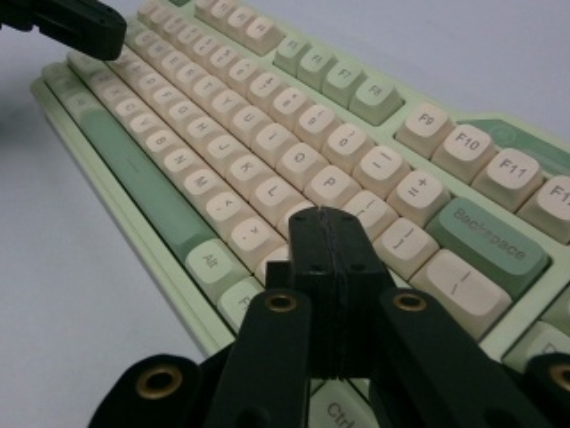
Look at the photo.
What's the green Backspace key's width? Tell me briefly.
Around 0.018 m across.
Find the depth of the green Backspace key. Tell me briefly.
Roughly 0.128 m from the viewpoint.
